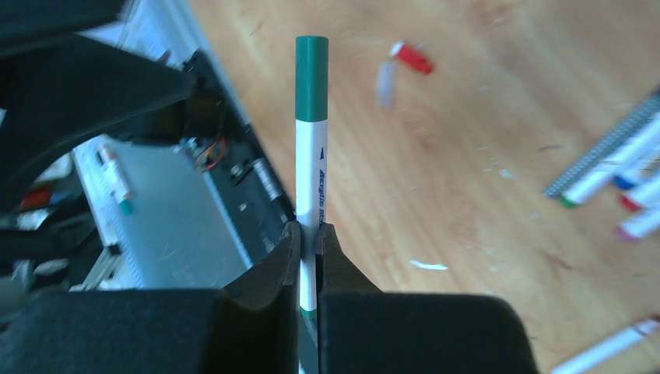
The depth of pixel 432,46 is 0.288 m.
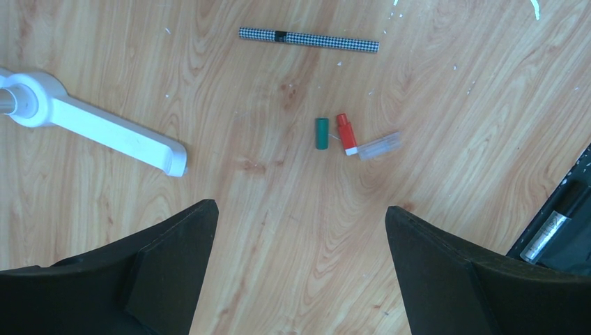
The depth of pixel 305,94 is 0.296 m.
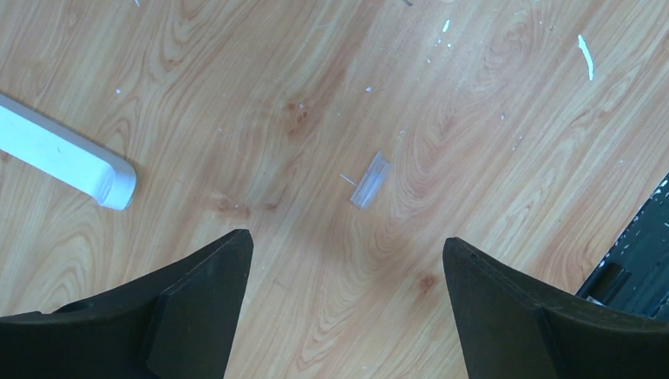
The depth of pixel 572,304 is 0.078 m.
